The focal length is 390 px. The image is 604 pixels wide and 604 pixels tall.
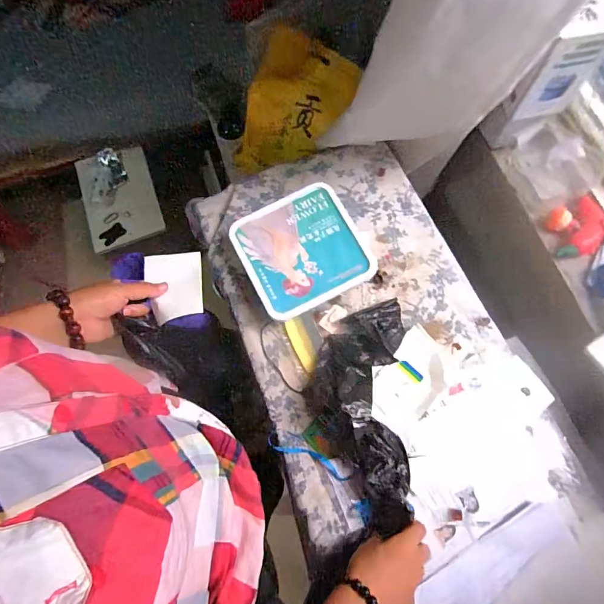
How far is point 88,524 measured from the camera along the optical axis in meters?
0.226

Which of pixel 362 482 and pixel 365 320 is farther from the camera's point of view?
pixel 365 320

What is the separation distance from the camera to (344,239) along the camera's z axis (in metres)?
0.640

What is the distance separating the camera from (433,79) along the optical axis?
0.519m

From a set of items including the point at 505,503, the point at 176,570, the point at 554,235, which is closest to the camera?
the point at 176,570

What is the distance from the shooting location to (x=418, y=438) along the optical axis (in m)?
0.581

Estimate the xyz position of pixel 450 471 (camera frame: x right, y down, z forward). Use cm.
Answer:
(22.5, 25.8, 57.0)

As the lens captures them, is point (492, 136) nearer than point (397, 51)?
No

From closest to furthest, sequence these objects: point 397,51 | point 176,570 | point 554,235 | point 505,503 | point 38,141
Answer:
point 176,570, point 397,51, point 505,503, point 554,235, point 38,141

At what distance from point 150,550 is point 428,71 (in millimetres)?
577

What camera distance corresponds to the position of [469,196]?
0.742 metres

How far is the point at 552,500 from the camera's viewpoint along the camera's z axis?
0.536 metres

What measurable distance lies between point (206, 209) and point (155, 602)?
63.6 centimetres

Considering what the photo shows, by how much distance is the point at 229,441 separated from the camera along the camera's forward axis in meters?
0.438

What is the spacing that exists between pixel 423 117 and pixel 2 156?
4.330 feet

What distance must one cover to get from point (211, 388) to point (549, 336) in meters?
0.574

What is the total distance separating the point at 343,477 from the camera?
566 millimetres

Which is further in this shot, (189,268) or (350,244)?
(350,244)

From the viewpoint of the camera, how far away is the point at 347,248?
2.084ft

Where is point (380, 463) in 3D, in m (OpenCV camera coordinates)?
(0.113, 0.232, 0.539)

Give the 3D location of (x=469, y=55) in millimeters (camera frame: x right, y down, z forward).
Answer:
(201, -292, 472)

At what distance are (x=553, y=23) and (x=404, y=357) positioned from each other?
1.464 feet

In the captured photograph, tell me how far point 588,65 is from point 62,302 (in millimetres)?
759
